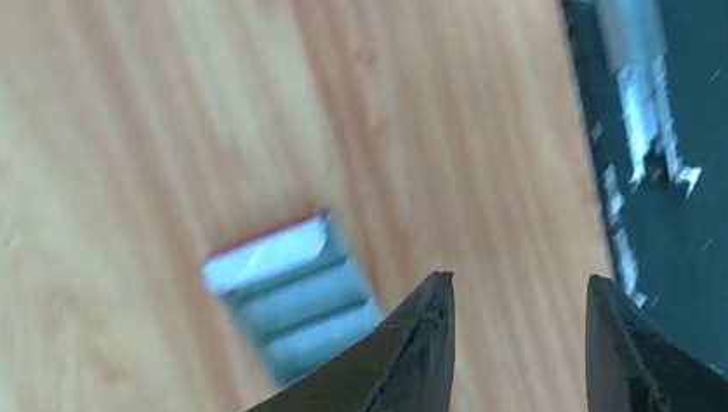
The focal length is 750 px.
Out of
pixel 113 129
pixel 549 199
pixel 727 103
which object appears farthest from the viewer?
pixel 113 129

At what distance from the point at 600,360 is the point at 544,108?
10.3cm

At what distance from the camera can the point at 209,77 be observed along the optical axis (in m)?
0.219

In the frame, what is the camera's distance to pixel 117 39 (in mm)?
222

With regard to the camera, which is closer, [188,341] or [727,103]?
[727,103]

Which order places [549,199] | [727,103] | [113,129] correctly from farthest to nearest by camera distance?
1. [113,129]
2. [549,199]
3. [727,103]

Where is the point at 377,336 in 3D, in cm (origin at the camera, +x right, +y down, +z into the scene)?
(0.3, 1.9, 11.0)

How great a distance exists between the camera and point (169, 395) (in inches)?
10.03

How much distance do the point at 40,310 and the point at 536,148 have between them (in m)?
0.160

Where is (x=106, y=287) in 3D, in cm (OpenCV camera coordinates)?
(-7.5, 2.5, 24.7)

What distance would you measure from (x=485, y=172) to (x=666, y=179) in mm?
50

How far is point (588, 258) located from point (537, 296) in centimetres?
1.9

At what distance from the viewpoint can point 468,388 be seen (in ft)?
0.756

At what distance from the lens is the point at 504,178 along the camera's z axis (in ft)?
0.682

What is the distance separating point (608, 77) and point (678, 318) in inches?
2.92

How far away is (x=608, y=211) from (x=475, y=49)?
0.191 ft

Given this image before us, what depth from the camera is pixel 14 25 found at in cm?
22.8

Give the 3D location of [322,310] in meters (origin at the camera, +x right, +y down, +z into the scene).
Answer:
(-0.011, 0.030, 0.227)

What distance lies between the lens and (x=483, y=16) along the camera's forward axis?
0.196 metres

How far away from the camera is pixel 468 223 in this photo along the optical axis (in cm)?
21.4

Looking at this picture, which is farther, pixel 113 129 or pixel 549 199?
pixel 113 129

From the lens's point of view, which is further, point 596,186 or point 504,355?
point 504,355

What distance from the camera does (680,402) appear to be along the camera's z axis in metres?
0.079
